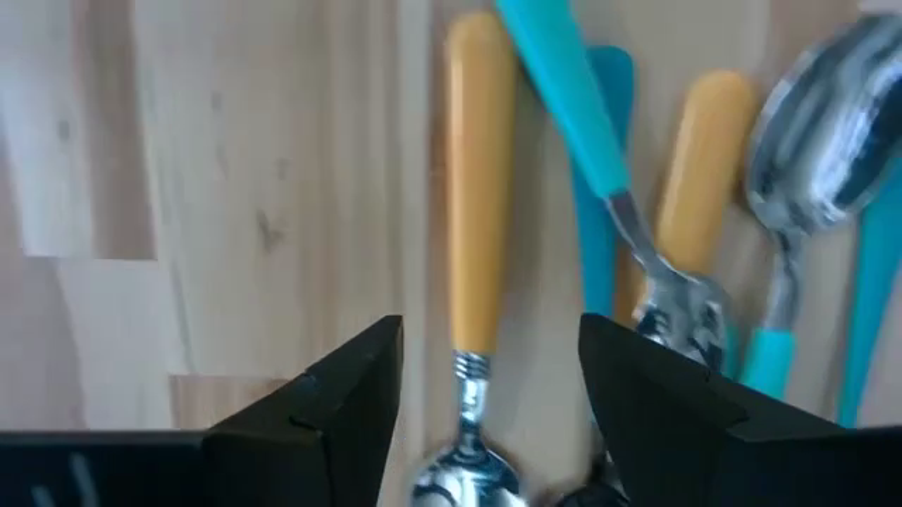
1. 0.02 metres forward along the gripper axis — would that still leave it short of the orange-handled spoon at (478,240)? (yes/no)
yes
